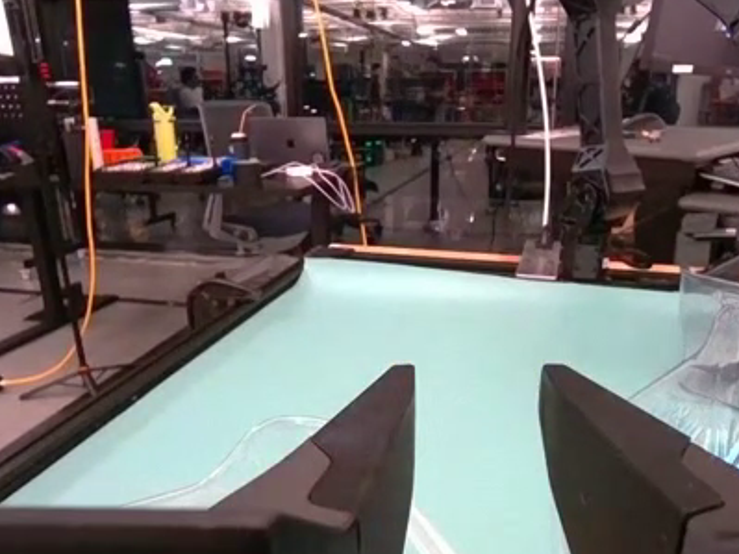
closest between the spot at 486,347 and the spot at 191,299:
The spot at 486,347.
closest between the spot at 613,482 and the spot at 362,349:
The spot at 613,482.
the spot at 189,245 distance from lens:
150.1 in.
